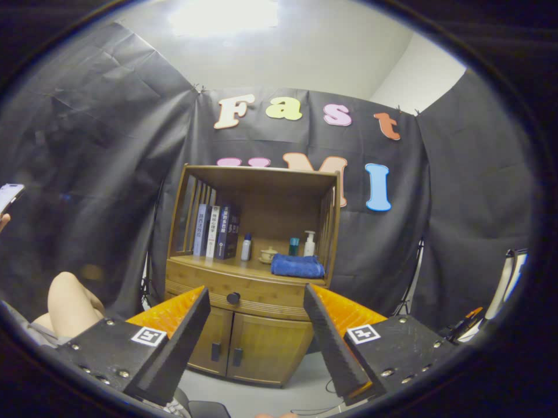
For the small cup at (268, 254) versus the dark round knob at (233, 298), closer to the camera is the dark round knob.
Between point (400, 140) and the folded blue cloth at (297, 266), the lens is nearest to the folded blue cloth at (297, 266).
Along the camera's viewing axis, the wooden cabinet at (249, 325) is 499mm out.
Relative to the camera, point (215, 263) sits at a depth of 634mm.
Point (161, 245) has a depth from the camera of 892mm.
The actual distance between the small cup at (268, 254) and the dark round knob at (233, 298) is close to 310mm.
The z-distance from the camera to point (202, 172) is 690mm.
